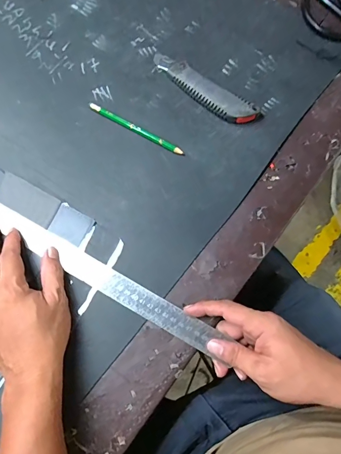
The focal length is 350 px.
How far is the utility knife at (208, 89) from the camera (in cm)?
44.7
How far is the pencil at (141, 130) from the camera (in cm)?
43.8
